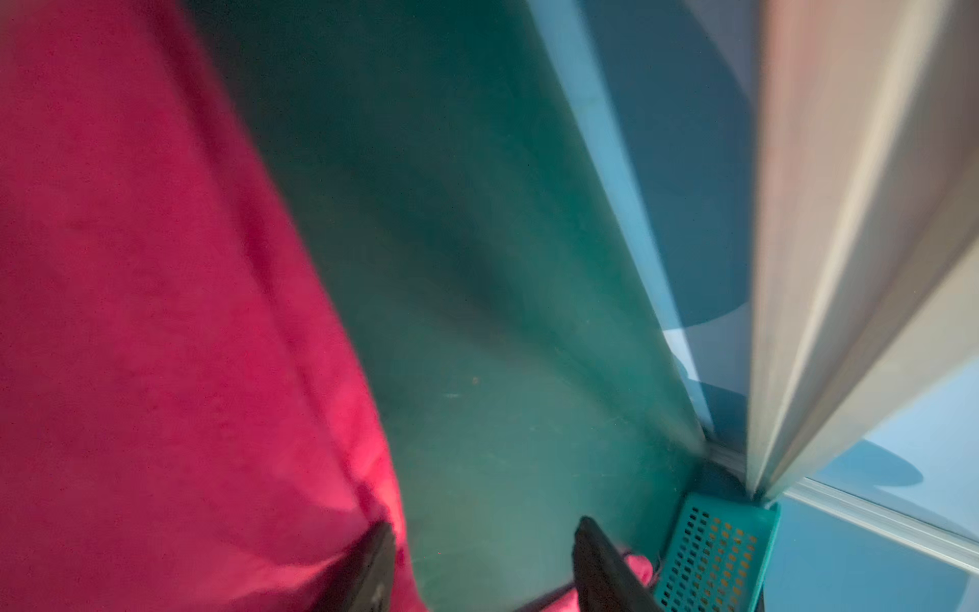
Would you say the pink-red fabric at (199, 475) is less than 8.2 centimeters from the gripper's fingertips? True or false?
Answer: true
